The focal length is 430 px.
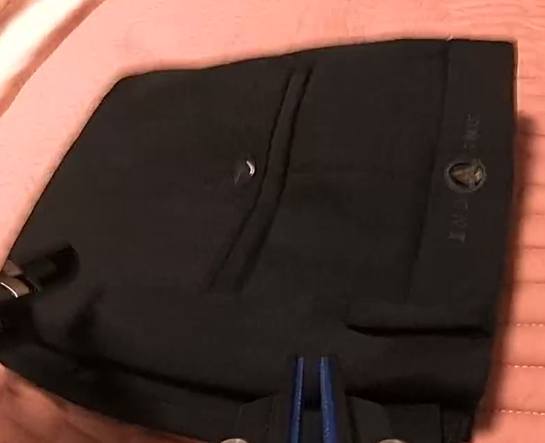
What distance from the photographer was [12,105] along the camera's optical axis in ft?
2.114

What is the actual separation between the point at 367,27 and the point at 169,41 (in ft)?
0.857

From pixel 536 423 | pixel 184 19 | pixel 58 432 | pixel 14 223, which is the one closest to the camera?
pixel 536 423

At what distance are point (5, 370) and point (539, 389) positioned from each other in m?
0.337

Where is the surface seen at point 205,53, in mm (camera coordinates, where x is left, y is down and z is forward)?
(72, -177, 428)

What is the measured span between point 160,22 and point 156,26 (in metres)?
0.010

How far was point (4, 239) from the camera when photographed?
0.368m

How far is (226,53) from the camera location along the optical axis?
1.334ft

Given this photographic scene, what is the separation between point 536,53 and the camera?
26.1 centimetres

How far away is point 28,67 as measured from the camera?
0.742 m

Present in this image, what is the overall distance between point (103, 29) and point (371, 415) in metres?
0.790

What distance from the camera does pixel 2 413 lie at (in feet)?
0.801

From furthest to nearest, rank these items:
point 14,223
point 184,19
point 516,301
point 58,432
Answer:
point 184,19, point 14,223, point 58,432, point 516,301

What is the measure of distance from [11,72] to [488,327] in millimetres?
903

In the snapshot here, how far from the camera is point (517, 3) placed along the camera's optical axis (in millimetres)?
310

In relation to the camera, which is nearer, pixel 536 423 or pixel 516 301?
pixel 536 423

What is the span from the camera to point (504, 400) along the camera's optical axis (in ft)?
0.471

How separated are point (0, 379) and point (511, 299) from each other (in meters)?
0.338

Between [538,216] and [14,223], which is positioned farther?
[14,223]

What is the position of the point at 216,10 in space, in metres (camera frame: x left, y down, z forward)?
(0.076, -0.274, 0.509)

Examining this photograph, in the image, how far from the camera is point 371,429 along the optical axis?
82 mm

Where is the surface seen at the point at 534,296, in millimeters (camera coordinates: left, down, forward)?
(-115, 31, 163)

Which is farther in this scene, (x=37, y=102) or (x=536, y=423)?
(x=37, y=102)
